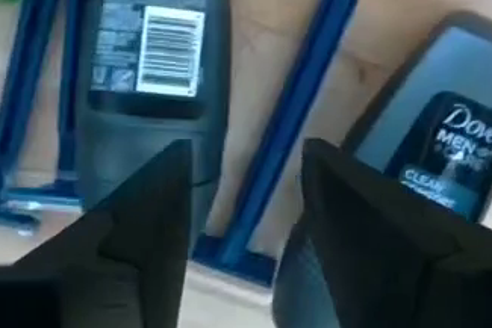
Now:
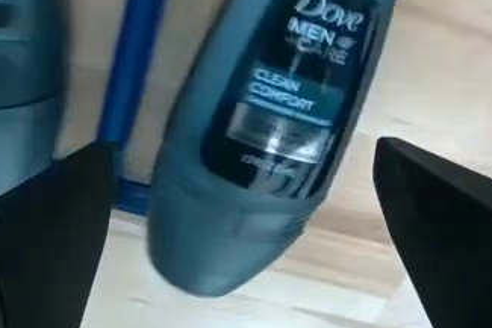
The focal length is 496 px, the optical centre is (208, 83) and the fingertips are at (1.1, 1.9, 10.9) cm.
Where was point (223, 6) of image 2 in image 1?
[373, 111]
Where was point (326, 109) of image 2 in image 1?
[463, 208]
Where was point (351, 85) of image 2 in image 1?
[484, 188]
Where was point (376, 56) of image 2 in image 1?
out of view
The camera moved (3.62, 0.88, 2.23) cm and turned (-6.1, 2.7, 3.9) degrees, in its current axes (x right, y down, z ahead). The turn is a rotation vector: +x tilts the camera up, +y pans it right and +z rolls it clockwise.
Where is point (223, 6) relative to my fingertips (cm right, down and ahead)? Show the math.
Match in image 1: (373, 111)
Lens distortion: small
Corrected for the turn = (373, 111) rotated by (6.1, -2.7, -3.9) degrees = (347, 48)
Shift in x = 347 - 223 = 124 px
Pixels from centre = 347 - 208 = 139 px
Depth = (focal length * move right - pixels from centre * move ahead) / shift = (496 * 3.62 - 139 * 2.23) / 124 = (1795.52 - 309.97) / 124 = 1485.55 / 124 = 12.0 cm
Right of the camera = (x - centre x) * depth / focal length = (223 - 208) * 12.0 / 496 = 0.4 cm
Down from the camera = (y - centre y) * depth / focal length = (6 - 83) * 12.0 / 496 = -1.9 cm
Offset = (right, down, depth) - fingertips = (0.4, -1.9, 12.0) - (1.1, 1.9, 10.9) = (-0.7, -3.8, 1.1) cm
Between the fingers? no
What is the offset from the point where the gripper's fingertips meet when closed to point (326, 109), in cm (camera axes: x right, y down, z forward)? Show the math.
Match in image 1: (463, 208)
Lens distortion: small
Corrected for the turn = (463, 208) rotated by (6.1, -2.7, -3.9) degrees = (435, 135)
Shift in x = 435 - 326 = 109 px
Pixels from centre = 435 - 208 = 227 px
Depth = (focal length * move right - pixels from centre * move ahead) / shift = (496 * 3.62 - 227 * 2.23) / 109 = (1795.52 - 506.21) / 109 = 1289.31 / 109 = 11.8 cm
Right of the camera = (x - centre x) * depth / focal length = (326 - 208) * 11.8 / 496 = 2.8 cm
Down from the camera = (y - centre y) * depth / focal length = (109 - 83) * 11.8 / 496 = 0.6 cm
Offset = (right, down, depth) - fingertips = (2.8, 0.6, 11.8) - (1.1, 1.9, 10.9) = (1.7, -1.3, 0.9) cm
Between the fingers? maybe
